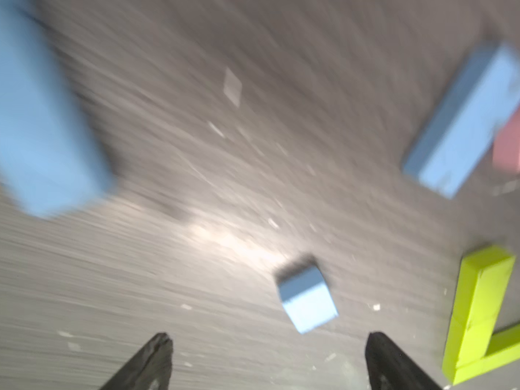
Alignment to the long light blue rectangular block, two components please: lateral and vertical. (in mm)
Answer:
Left 85 millimeters; up 82 millimeters.
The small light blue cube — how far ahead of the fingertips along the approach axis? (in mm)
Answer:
Roughly 45 millimeters.
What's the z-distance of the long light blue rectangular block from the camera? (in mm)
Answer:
Roughly 79 millimeters.
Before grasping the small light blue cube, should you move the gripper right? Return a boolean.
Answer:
True
